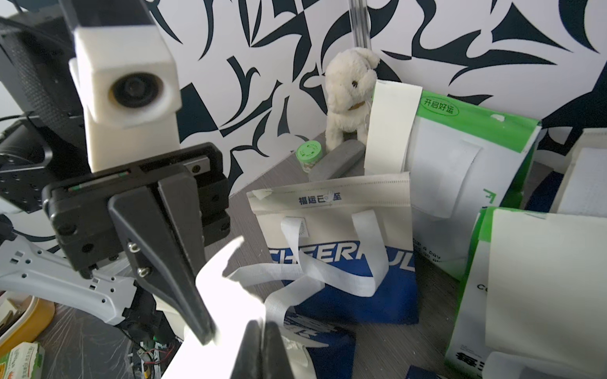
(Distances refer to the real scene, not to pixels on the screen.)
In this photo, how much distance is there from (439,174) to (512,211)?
13.9 cm

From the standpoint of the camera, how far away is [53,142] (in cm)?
18.3

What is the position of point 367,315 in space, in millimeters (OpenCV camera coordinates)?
(92, 177, 415)

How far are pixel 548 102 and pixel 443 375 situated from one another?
45.0 centimetres

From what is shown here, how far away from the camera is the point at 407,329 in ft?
1.419

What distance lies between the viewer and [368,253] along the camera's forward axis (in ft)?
1.032

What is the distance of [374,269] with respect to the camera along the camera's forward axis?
1.053ft

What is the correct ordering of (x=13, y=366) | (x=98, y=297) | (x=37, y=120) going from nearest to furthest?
(x=37, y=120)
(x=98, y=297)
(x=13, y=366)

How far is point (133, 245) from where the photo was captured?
0.131 metres

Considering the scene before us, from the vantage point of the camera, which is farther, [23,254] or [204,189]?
[23,254]

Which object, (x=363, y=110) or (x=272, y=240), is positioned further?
(x=363, y=110)

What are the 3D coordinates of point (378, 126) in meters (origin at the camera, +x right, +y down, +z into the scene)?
(0.110, -0.089, 0.413)

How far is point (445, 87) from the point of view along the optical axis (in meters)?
0.639

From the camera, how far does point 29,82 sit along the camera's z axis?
14.4cm

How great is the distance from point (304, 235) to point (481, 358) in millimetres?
229

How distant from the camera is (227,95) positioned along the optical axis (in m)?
0.659

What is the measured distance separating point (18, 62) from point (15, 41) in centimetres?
1.4

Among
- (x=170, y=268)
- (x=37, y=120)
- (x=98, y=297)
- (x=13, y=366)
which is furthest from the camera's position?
(x=13, y=366)

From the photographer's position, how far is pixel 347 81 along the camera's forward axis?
564 millimetres

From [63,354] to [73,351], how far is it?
0.028 meters

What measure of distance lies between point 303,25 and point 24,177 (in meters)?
0.653

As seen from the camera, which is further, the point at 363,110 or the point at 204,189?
the point at 363,110

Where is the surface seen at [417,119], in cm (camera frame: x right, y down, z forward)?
(14.7, -8.7, 36.7)
